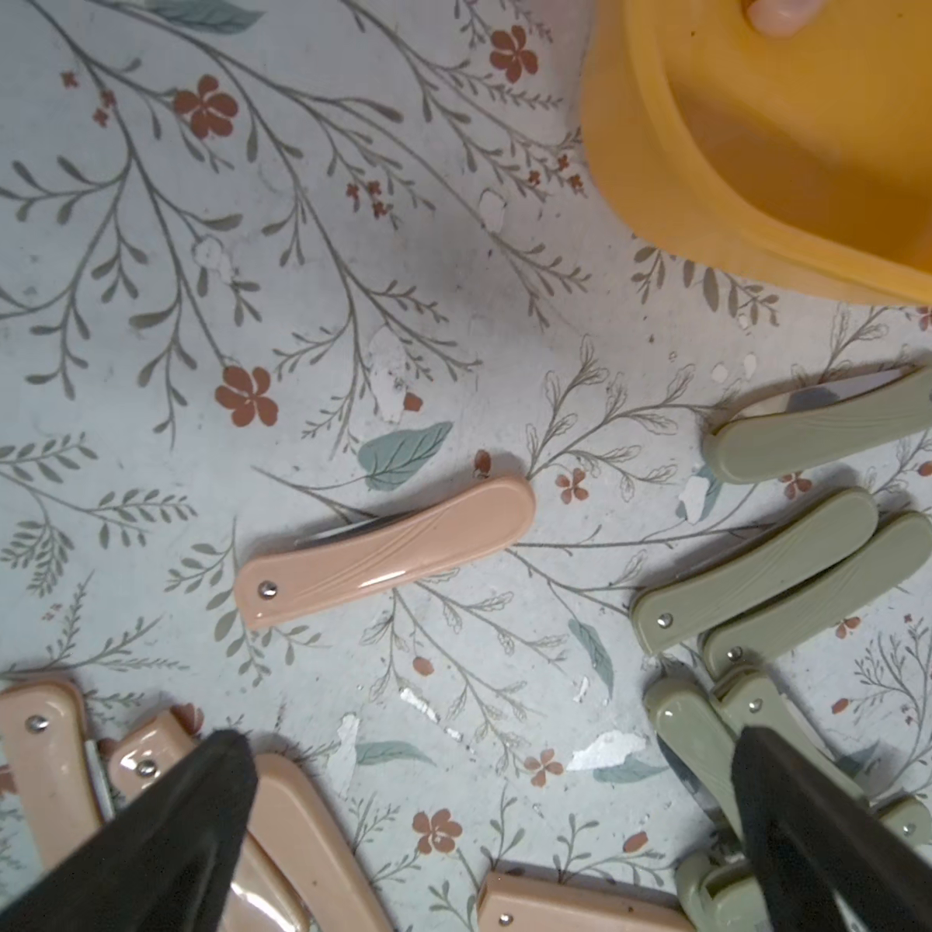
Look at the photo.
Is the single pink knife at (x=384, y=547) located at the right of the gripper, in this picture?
No

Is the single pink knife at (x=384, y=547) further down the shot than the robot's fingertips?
No.

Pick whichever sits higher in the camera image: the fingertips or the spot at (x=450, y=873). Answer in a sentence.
The fingertips are higher in the camera image.

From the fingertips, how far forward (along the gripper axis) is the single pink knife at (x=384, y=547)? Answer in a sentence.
The remaining forward travel before the fingers are even with the single pink knife at (x=384, y=547) is 7.8 cm.

